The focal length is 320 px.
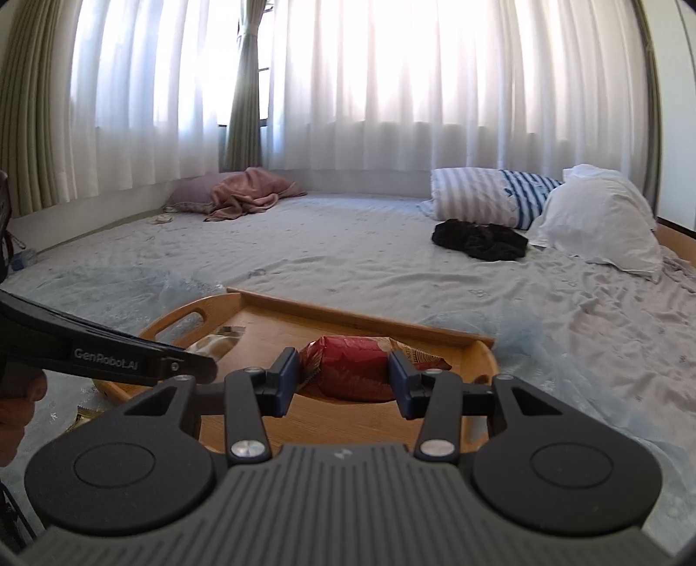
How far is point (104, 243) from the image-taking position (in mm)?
829

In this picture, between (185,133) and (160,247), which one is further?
(185,133)

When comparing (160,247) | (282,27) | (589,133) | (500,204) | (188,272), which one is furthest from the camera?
(282,27)

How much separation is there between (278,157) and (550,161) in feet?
4.860

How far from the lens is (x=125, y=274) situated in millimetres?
529

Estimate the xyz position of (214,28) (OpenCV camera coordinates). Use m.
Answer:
(-0.701, -1.337, 1.255)

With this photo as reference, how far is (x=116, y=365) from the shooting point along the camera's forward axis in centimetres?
10.5

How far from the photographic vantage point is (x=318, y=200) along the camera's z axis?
1.521 m

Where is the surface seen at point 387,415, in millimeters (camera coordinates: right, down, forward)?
(36, 116, 257)

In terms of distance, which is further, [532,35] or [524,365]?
[532,35]

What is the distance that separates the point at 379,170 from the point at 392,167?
0.238ft

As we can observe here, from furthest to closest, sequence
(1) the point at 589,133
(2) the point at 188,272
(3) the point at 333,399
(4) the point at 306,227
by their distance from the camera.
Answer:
(1) the point at 589,133
(4) the point at 306,227
(2) the point at 188,272
(3) the point at 333,399

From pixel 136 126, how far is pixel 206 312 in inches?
44.59

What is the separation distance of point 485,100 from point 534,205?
66.6 centimetres

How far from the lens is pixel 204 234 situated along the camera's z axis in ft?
2.906

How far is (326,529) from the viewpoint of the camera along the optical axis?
37 millimetres

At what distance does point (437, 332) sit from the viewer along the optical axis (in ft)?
1.170

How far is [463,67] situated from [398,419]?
1653 millimetres

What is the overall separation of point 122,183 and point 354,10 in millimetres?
1455

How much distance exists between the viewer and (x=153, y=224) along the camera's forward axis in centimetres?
105.7

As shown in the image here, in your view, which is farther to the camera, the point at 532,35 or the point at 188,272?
the point at 532,35

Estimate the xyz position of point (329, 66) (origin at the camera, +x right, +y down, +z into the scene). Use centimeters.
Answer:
(-8.7, -114.3, 148.9)

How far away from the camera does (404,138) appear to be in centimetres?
154.4
